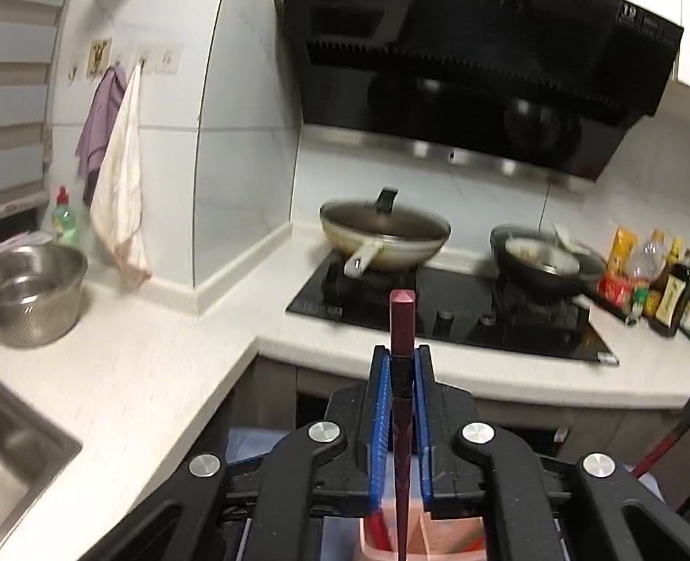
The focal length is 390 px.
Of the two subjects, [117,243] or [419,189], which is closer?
[117,243]

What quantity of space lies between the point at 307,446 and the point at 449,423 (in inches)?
1.33

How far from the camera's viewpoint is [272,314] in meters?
0.803

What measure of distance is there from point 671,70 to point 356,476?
99.8cm

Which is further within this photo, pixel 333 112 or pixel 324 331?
pixel 333 112

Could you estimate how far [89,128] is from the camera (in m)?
0.608

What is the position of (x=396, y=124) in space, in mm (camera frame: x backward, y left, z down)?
(-1008, -133, -428)

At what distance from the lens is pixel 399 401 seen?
12.1 cm

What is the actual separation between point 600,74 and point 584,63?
0.045m

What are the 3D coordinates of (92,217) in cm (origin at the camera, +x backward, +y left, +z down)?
(-66.1, 51.4, -11.3)

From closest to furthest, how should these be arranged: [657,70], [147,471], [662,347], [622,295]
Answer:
[147,471]
[657,70]
[662,347]
[622,295]

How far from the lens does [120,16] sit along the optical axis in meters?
0.565

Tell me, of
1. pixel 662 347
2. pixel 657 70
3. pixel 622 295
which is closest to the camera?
pixel 657 70

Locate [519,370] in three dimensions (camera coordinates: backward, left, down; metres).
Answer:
(-0.701, -0.337, 0.183)

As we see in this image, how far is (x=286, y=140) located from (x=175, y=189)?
0.483 meters

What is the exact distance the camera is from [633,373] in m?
0.689

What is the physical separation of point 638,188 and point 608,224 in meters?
0.168

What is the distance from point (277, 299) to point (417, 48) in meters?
0.633

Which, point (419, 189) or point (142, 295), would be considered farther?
point (419, 189)

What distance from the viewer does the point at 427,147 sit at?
40.98 inches

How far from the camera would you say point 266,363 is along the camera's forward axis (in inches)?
30.00

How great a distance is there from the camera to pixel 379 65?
866mm

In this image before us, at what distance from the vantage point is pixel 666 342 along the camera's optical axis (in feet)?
2.730
